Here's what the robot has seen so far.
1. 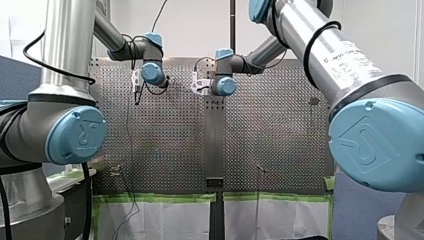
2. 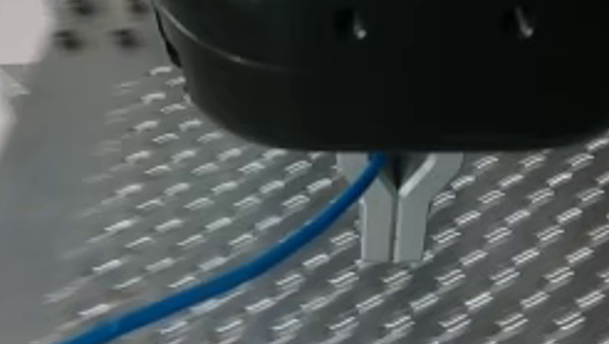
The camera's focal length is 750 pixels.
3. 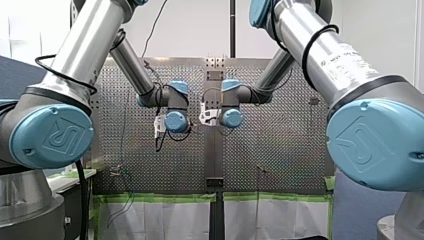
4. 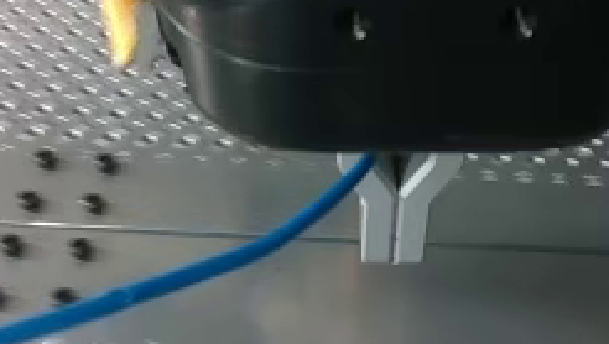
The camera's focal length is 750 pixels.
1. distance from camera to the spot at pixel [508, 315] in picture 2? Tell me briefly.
Depth: 265 millimetres.
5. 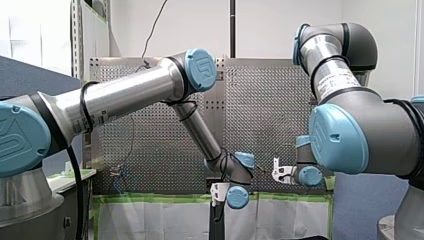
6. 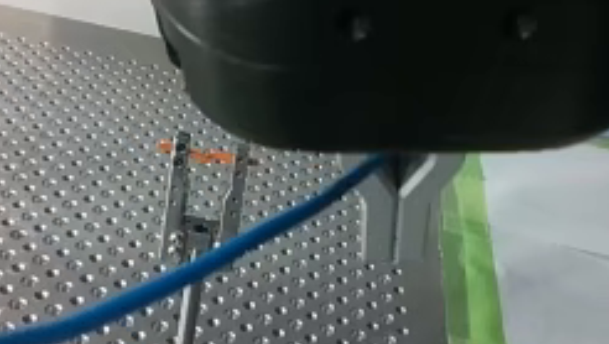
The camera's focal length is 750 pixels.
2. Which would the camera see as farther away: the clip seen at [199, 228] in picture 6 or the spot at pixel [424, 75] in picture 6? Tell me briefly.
That's the clip seen at [199, 228] in picture 6.
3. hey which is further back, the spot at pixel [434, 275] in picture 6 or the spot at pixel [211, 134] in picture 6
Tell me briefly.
I'd go with the spot at pixel [211, 134] in picture 6.
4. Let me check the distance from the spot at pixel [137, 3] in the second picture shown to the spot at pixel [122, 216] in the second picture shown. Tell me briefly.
My estimate is 154 millimetres.
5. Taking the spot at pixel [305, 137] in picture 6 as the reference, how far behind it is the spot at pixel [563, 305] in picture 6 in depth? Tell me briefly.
Looks like 448 millimetres.
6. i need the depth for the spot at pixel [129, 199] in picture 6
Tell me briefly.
Somewhere near 538 millimetres.
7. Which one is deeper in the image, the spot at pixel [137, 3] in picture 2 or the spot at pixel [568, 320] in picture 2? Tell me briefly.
The spot at pixel [137, 3] in picture 2 is the more distant one.
